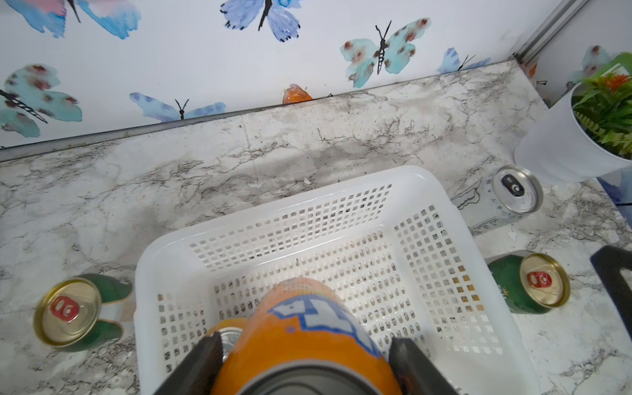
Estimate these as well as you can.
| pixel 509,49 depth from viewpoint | 55 centimetres |
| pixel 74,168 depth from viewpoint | 37 centimetres |
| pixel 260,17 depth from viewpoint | 34 centimetres |
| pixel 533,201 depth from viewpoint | 27 centimetres |
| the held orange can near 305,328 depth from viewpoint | 7 centimetres |
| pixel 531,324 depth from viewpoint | 37 centimetres |
